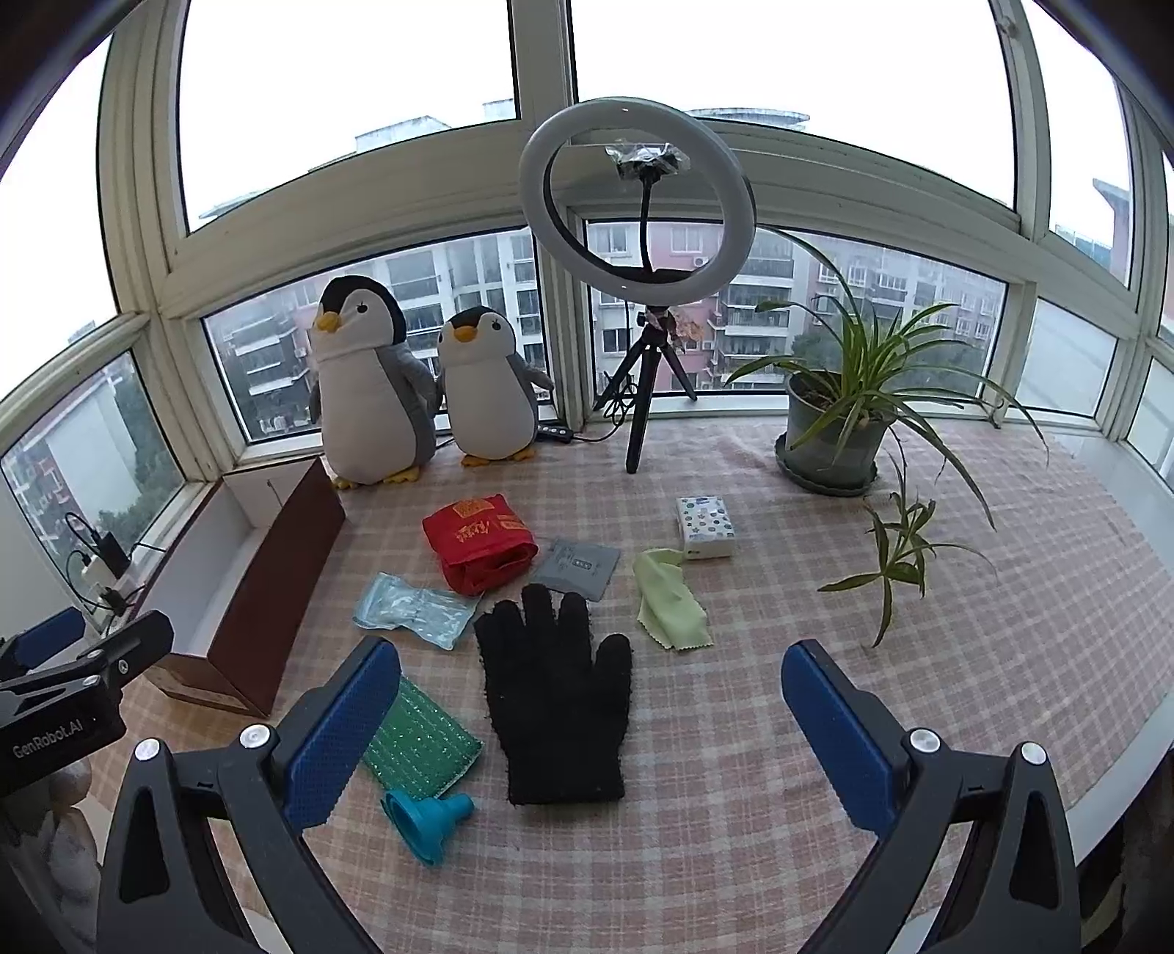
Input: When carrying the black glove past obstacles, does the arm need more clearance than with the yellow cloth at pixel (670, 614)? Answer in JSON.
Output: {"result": "yes"}
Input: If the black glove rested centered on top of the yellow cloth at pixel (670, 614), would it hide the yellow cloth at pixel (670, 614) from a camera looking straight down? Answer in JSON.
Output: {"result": "yes"}
